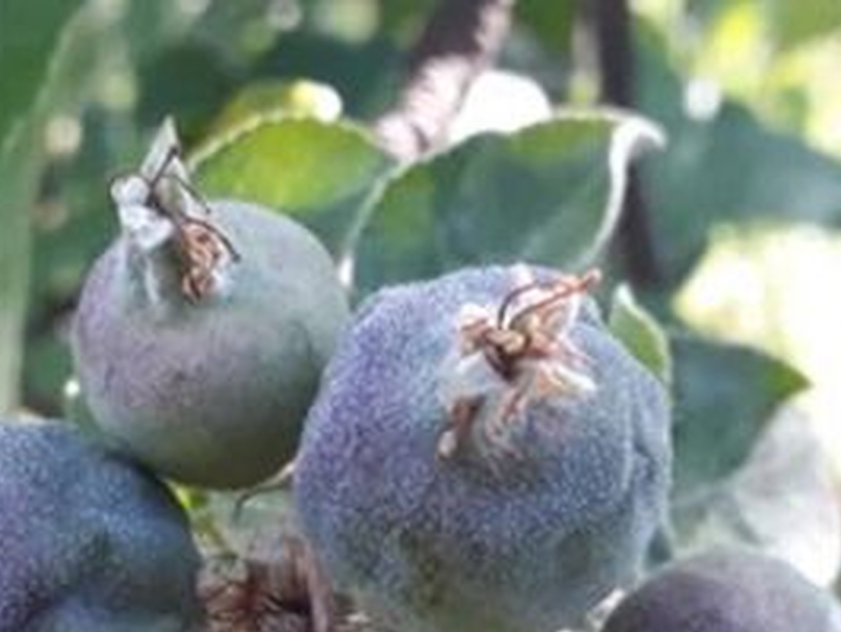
distance from camera to the dried sepal seen at (512, 363)? It's 0.234m away.
Please estimate the real-world length of the dried sepal seen at (512, 363), taking its longest visible dimension. Around 0.012m, longest side.
Can I get the width of the dried sepal seen at (512, 363)? The dried sepal seen at (512, 363): about 0.007m.
If I'm looking through this camera, how far away is the green fruit seen at (17, 595)? Somewhere near 0.246m.
